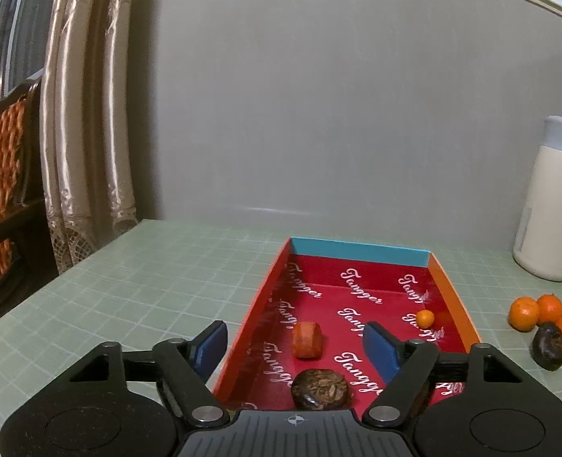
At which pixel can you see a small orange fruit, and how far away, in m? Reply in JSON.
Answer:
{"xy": [425, 318], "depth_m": 0.259}

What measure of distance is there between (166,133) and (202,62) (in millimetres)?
164

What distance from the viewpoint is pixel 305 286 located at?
34.2cm

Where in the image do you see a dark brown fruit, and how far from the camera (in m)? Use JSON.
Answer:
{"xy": [321, 388], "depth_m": 0.172}

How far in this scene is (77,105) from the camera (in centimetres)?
45.6

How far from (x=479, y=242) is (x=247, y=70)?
0.541m

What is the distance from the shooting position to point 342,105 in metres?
0.484

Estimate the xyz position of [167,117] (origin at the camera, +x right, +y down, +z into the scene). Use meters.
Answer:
(-0.238, -0.235, 0.569)

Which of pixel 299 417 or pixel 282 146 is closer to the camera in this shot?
pixel 299 417

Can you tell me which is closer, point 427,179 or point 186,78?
point 427,179

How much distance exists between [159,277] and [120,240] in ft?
0.577

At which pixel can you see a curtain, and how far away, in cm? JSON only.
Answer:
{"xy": [87, 116], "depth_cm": 49.6}

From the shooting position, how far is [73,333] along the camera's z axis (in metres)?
0.238

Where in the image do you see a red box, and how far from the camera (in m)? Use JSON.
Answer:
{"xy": [377, 297], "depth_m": 0.318}

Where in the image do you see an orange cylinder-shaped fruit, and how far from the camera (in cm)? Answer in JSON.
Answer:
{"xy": [308, 340], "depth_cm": 21.9}

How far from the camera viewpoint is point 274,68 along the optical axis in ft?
1.607

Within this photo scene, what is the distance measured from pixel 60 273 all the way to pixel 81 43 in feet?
1.611

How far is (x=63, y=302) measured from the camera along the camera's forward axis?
0.935 feet

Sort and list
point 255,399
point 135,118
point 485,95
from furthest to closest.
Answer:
point 135,118 > point 485,95 > point 255,399

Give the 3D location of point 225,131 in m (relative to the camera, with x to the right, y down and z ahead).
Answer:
(-0.107, -0.186, 0.549)

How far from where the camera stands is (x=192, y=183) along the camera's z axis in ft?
1.970

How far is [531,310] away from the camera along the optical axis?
232 millimetres
